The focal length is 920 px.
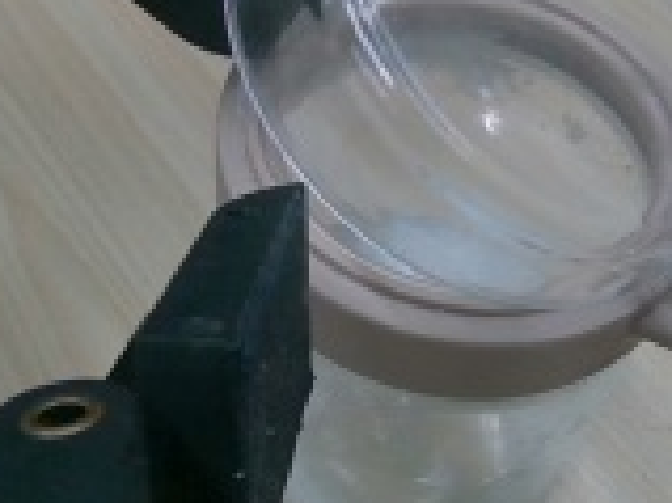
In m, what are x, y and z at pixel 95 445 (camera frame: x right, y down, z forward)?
(-0.016, 0.013, 0.065)

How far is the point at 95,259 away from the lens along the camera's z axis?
0.781 feet

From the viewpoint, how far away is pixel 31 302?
0.230m

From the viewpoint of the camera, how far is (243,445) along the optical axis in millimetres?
70

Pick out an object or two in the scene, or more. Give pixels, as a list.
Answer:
- pink-collared glass jar (483, 327)

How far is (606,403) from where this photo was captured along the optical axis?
0.723 ft

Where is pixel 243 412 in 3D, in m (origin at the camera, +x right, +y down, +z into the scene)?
(-0.007, 0.012, 0.069)

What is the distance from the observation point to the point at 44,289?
0.232 meters

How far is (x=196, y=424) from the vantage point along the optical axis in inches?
2.75

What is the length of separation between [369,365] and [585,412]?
0.097m

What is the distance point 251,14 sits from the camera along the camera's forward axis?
0.129m

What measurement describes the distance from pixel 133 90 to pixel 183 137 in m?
0.024

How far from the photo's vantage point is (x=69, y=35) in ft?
0.937
